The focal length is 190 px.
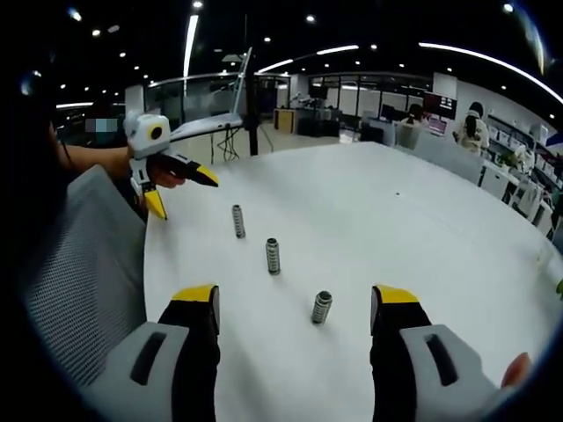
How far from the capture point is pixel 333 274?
23.8cm

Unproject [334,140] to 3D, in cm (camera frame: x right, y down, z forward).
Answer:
(119.1, -177.9, 453.5)

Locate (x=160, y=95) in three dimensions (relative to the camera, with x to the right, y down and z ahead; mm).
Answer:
(-3750, -3308, 3724)

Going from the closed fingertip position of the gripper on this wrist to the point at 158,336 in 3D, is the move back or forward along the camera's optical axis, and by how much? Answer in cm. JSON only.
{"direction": "back", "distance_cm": 7.8}

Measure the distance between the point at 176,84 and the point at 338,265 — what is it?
19.914 ft

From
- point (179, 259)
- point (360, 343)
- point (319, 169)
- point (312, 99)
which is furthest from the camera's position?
point (312, 99)

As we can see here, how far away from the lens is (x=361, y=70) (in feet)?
13.129

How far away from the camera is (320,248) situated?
0.284 m

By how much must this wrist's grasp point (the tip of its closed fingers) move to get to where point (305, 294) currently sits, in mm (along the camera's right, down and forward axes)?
(17, 44, 88)

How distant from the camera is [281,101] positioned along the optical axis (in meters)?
5.200

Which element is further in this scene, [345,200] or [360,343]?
[345,200]

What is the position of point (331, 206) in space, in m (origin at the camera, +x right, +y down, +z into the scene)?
(0.091, -0.005, 0.395)

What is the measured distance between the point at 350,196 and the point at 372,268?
0.736 ft

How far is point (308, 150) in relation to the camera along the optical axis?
0.789 metres

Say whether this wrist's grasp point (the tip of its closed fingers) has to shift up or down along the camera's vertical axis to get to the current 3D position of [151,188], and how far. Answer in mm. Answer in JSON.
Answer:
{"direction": "up", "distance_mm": 90}

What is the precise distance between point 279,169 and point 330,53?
5.410 metres

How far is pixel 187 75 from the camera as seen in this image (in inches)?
147.93

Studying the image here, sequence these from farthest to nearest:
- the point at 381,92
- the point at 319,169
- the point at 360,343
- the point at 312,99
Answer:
the point at 312,99 > the point at 381,92 > the point at 319,169 > the point at 360,343

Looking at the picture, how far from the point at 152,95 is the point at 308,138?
15.982 ft

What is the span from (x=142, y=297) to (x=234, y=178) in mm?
400

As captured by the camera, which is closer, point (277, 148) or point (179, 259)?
point (179, 259)

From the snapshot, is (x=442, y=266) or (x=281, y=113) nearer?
(x=442, y=266)

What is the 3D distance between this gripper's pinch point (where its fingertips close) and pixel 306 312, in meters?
0.089

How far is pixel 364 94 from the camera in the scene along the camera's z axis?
429.9 centimetres

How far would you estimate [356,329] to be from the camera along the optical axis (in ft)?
0.546

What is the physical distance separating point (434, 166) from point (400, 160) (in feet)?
0.793

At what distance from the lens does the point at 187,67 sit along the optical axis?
3.595 m
